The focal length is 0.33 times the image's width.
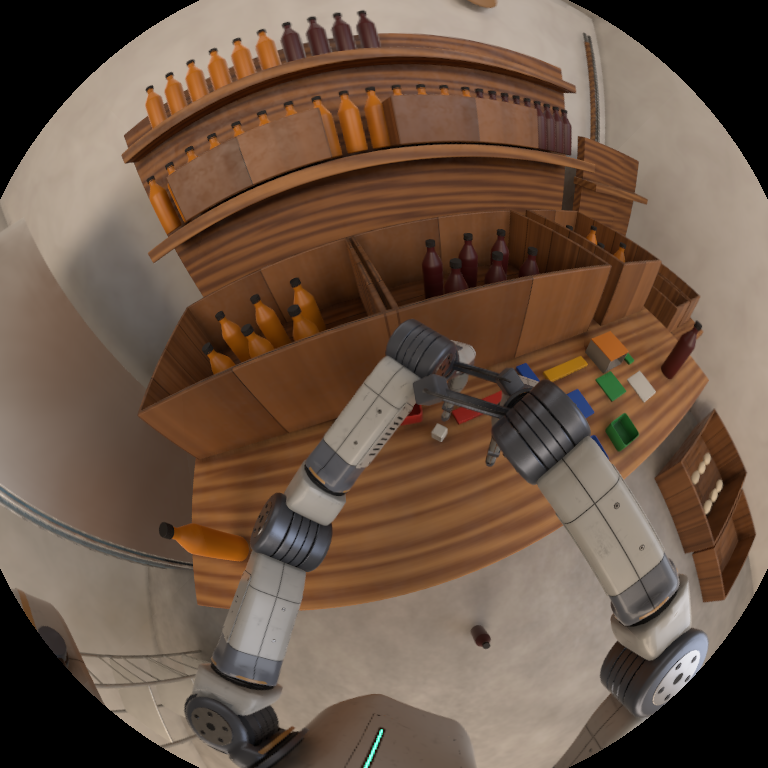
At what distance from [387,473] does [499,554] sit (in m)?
0.317

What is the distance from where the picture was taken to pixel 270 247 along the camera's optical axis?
2.915 feet

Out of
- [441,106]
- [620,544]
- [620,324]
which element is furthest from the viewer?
[620,324]

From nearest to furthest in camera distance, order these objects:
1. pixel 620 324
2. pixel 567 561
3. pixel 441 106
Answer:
pixel 441 106, pixel 620 324, pixel 567 561

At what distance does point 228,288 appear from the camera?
2.669 feet

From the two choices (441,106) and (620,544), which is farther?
(441,106)

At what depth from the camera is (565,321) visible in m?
0.642

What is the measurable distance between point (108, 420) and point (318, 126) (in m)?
1.249

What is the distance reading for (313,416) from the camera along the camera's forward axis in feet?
2.164

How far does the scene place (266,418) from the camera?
61.5 centimetres

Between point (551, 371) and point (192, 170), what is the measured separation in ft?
4.032

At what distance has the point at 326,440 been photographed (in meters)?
0.259

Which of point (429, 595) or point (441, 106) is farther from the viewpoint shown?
point (429, 595)

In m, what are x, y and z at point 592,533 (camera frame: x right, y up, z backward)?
(0.130, -0.093, -0.103)

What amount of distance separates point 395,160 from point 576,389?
2.894 ft

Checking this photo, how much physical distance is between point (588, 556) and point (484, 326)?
0.546m

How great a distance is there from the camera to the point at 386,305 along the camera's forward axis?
548 millimetres

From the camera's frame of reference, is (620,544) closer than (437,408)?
Yes

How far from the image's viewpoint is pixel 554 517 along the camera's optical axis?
426mm

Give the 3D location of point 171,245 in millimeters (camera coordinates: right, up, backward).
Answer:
(-709, 462, -559)

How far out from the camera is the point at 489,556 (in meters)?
0.415

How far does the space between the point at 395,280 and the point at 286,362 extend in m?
0.682

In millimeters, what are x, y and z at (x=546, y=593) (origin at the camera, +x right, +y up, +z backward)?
(812, -1047, -792)
